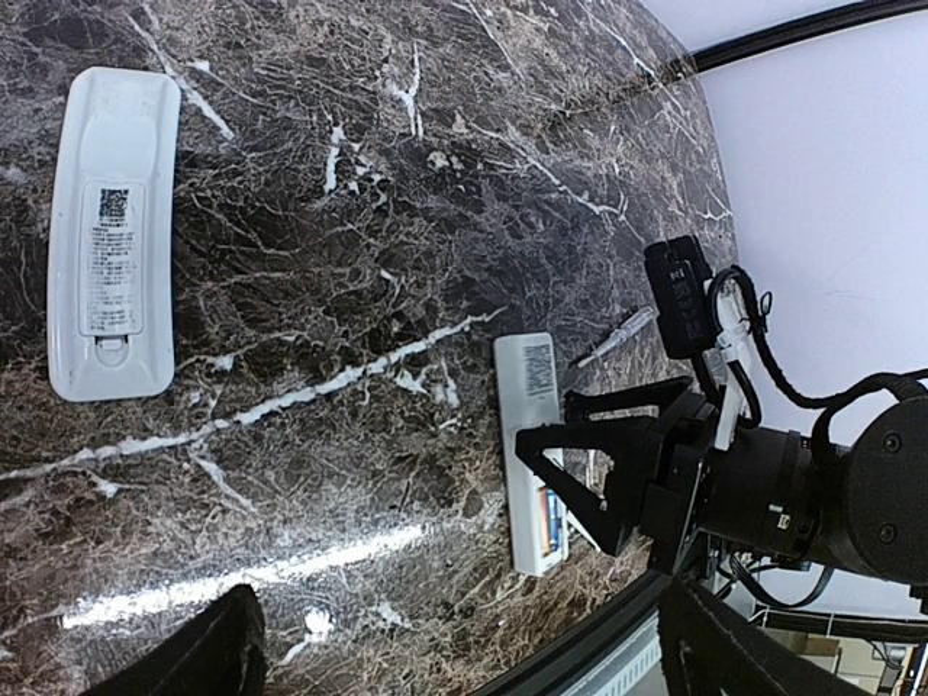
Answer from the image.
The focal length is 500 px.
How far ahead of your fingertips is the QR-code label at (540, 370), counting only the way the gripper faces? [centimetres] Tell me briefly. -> 19.9 centimeters or so.
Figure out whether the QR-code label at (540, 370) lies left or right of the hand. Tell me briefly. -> Going by the photo, right.
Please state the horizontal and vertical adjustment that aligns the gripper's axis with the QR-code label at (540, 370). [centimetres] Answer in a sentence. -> Move the gripper 4.9 centimeters to the right and 4.2 centimeters down.
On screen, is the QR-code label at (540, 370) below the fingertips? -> No.
